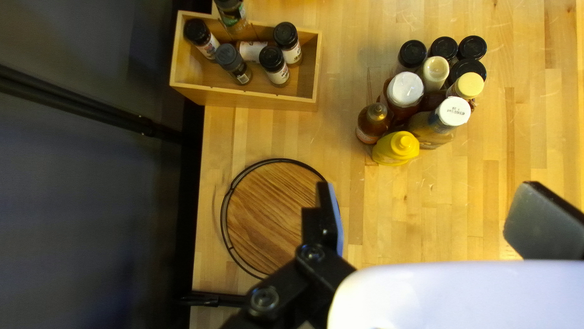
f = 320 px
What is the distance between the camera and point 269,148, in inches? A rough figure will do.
27
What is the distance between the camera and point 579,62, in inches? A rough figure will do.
24
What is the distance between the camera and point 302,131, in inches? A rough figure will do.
27
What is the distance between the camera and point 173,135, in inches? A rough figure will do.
34
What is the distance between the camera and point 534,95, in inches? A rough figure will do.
24
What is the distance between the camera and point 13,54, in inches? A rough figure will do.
19
